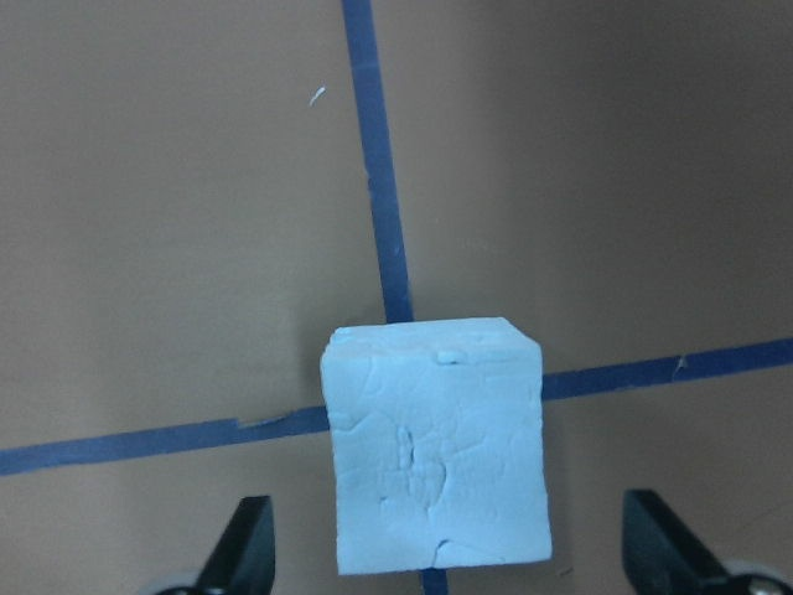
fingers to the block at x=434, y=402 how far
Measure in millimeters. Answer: 33 mm.
